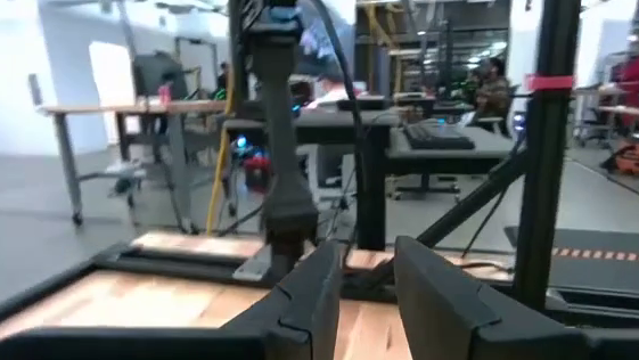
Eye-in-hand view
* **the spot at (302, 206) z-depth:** 56 cm
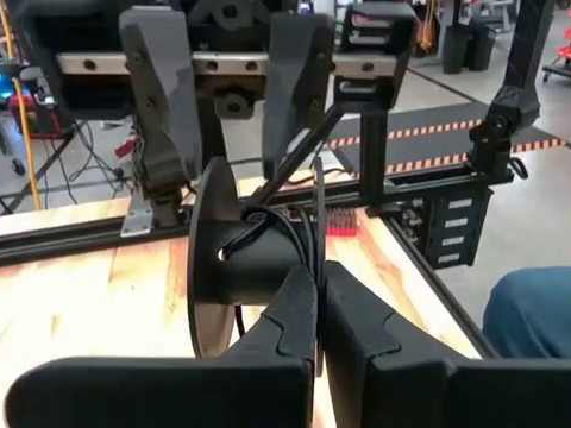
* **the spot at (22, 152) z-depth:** 293 cm
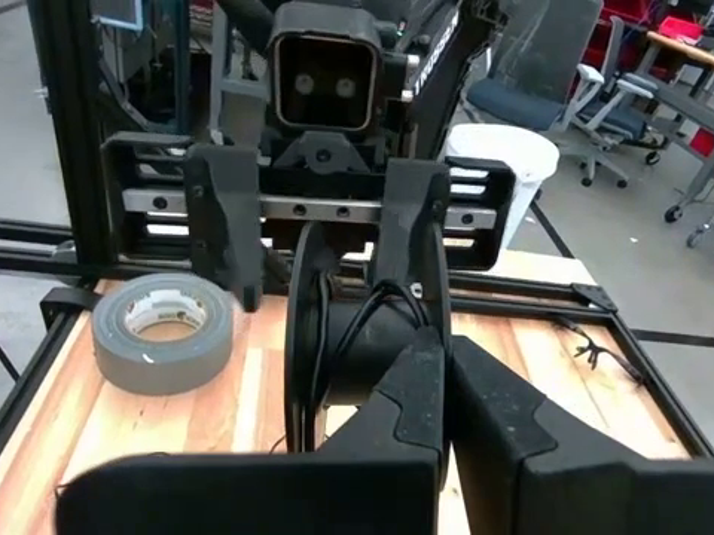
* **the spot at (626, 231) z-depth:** 285 cm
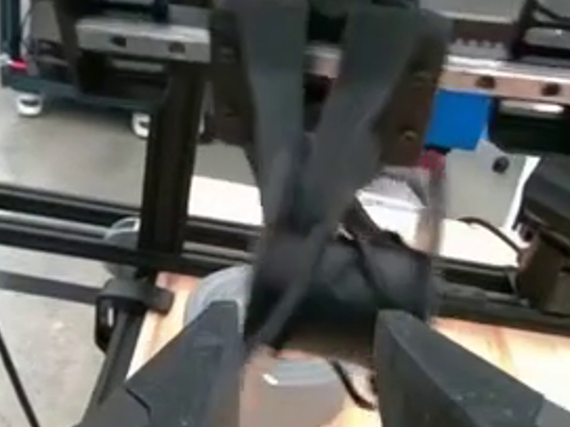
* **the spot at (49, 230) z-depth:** 61 cm
